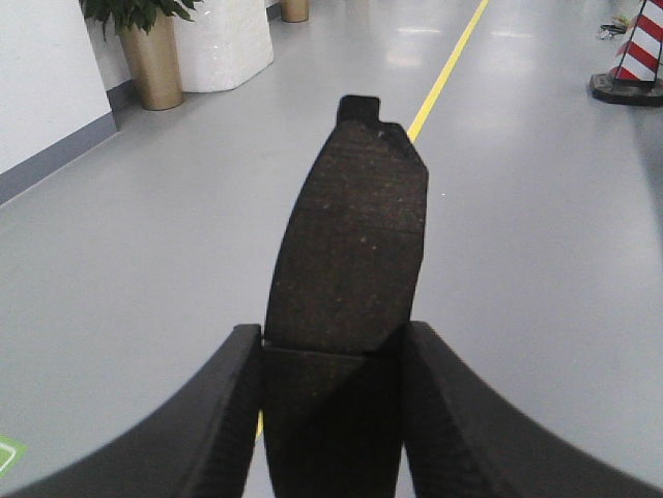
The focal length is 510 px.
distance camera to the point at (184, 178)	228 centimeters
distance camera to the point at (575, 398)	128 centimeters
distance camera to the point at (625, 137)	246 centimeters
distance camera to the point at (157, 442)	7 centimeters
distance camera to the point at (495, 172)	222 centimeters
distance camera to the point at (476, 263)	172 centimeters
